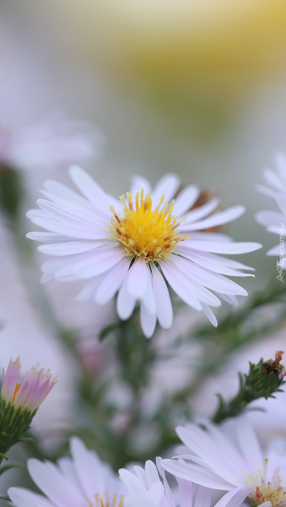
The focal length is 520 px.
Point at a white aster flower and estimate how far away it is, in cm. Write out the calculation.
Pixel: (141, 247)
Edges: (27, 214), (252, 275)
Size in the image = sqrt((252 - 27)^2 + (275 - 214)^2) = 233 px
True size ≈ 2.6 cm
Distance from the camera = focal length * true size / size in the image = 520 * 2.6 / 233 = 5.8 cm
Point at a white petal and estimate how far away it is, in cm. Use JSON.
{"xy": [223, 246], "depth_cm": 6.1}
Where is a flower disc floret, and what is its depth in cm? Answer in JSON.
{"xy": [146, 227], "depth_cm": 6.1}
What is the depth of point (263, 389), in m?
0.054
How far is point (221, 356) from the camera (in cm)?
8.3
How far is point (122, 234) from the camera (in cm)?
6.1
